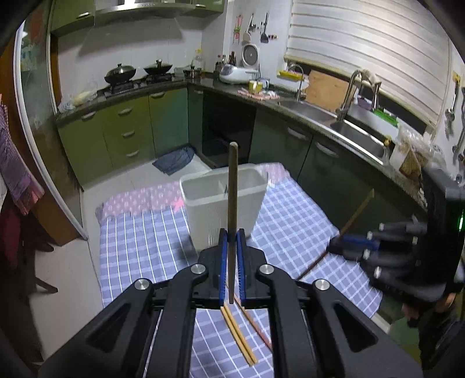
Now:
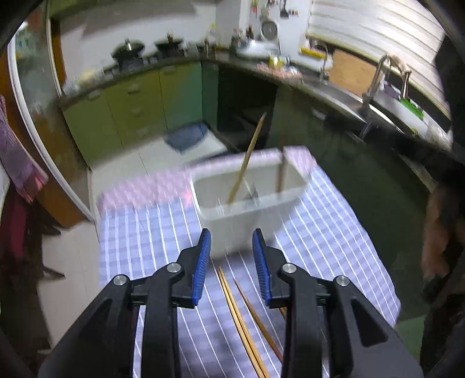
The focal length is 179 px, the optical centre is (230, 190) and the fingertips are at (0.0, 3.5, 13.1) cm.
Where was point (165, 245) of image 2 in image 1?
[160, 250]
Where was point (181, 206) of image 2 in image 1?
[171, 213]
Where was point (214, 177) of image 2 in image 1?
[203, 179]
